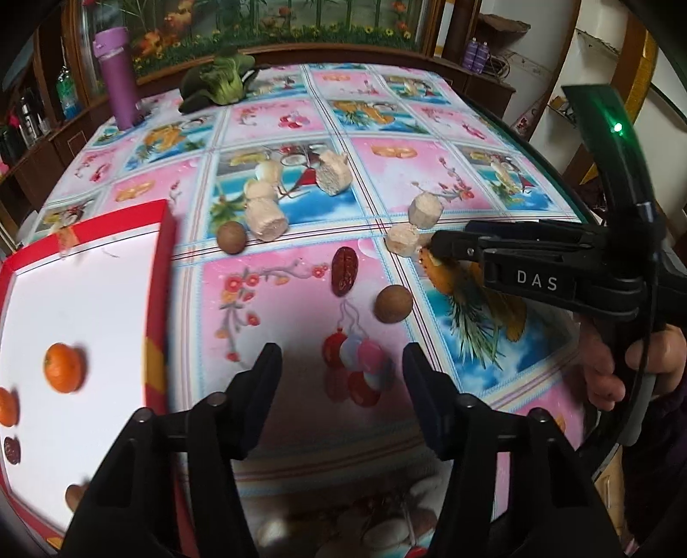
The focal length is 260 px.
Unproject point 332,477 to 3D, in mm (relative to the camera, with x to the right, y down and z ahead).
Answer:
(-4, 97, 106)

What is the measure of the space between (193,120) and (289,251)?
1.019 ft

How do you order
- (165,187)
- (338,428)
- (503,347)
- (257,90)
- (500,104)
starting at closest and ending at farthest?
(338,428)
(503,347)
(165,187)
(257,90)
(500,104)

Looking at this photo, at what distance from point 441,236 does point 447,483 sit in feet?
0.512

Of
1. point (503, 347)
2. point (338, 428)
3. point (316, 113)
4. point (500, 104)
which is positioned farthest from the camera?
point (500, 104)

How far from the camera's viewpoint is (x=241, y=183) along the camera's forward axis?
214mm

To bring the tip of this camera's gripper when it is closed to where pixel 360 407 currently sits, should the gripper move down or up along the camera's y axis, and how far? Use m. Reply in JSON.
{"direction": "down", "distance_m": 0.031}

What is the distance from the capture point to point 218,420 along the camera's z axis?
6.7cm

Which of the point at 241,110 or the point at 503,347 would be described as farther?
the point at 241,110

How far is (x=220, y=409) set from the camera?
69 millimetres

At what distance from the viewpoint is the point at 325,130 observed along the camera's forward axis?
0.274 m

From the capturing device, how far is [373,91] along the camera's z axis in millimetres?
387

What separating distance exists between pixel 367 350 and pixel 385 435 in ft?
0.162

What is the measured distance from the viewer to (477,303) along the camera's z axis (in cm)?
16.8

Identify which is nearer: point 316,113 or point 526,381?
point 526,381

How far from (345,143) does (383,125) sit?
8.4 centimetres

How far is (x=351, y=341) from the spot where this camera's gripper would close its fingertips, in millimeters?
18

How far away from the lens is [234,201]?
20.2 cm

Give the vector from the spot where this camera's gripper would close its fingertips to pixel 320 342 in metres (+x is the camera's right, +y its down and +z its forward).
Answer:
(-0.011, -0.001, 0.015)

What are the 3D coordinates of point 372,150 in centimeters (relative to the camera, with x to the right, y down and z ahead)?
(3.5, -14.2, 25.8)

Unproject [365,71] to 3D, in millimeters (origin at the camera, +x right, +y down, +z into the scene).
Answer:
(52, -448, 426)

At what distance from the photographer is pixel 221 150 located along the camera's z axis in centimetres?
24.4

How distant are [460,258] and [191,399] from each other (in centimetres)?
18.3

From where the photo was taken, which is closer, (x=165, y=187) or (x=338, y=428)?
(x=338, y=428)

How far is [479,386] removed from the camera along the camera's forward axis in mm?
135

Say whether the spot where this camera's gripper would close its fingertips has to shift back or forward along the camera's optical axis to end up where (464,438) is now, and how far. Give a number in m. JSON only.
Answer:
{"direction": "back", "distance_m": 0.070}

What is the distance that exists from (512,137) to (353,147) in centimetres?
36.2
